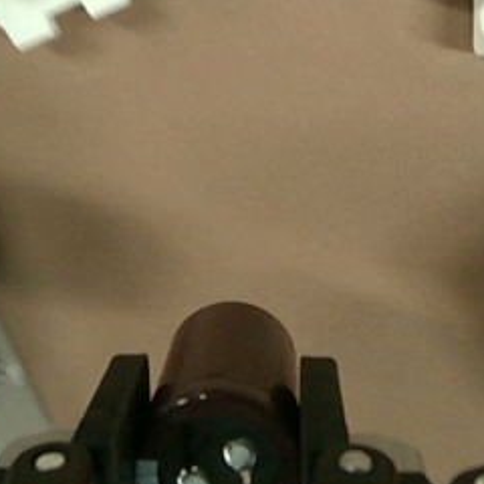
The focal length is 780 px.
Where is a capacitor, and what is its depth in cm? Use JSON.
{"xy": [220, 444], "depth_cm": 13.6}
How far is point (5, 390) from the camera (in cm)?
23.0
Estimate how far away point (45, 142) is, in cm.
23.1
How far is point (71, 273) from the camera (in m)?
0.241
